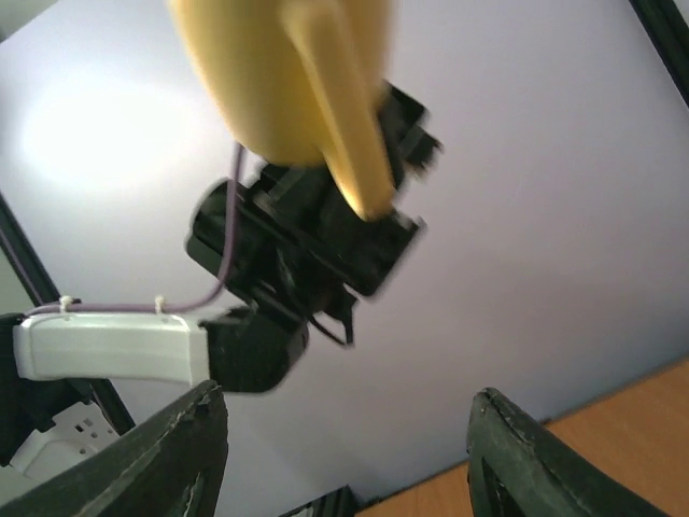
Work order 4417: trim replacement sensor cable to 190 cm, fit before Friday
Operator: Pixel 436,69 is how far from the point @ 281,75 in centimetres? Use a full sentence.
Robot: The segment joining the point @ 281,75 and pixel 436,69 has a length of 56 cm.
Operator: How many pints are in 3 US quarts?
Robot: There are 6 US pints in 3 US quarts.
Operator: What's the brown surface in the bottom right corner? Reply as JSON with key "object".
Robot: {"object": "wooden tabletop or floor"}
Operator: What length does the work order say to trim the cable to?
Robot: The work order says to trim it to 190 cm.
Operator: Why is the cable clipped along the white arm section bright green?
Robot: It isn't green, the cable on the white arm section is purple.
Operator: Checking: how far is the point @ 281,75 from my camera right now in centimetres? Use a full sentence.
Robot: The point @ 281,75 has a depth from the camera of 12 cm.
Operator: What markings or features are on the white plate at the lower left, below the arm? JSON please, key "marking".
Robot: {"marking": "small dark holes"}
